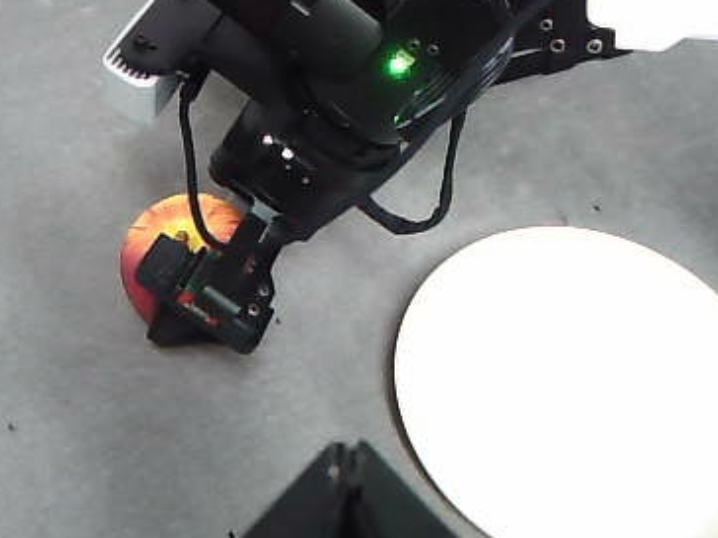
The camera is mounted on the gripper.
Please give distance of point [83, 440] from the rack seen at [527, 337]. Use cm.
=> I don't see any rack in this image.
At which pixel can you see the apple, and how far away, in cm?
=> [141, 243], 44.2 cm
